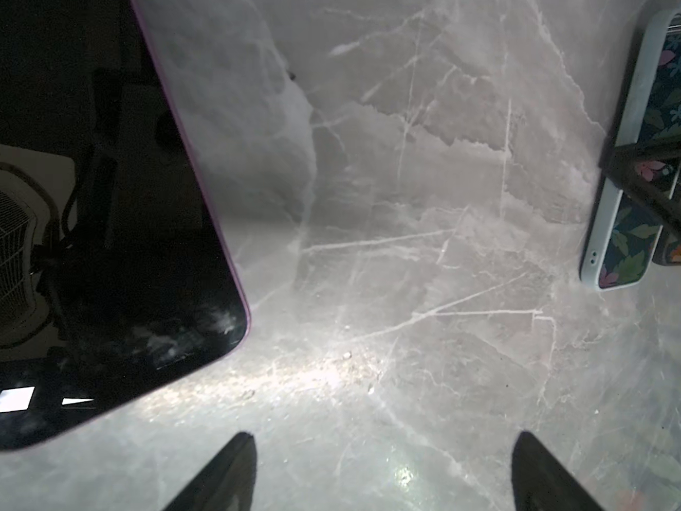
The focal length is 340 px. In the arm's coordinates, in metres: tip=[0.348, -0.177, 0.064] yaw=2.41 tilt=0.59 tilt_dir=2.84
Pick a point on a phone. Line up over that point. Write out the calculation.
Phone: at (675, 60)
Going straight down, the gripper lands at: (315, 364)
Gap right in the image: about 0.214 m
Gap up in the image: about 0.129 m
Image right, in the arm's axes = (cos(yaw), sin(yaw)) = (cos(2.41), sin(2.41)) = (-0.744, 0.668)
Image up, in the arm's axes = (-sin(yaw), cos(yaw)) = (-0.668, -0.744)
Move = gap right * image right + gap up * image up = 0.214 * (-0.744, 0.668) + 0.129 * (-0.668, -0.744) = (-0.245, 0.047) m
New position = tip + move = (0.348, -0.177) + (-0.245, 0.047) = (0.103, -0.130) m
Length of the move = sqrt((-0.245)^2 + 0.047^2) = 0.249 m
Lined up before moving (within 0.02 m)? 0.249 >= 0.02, so no
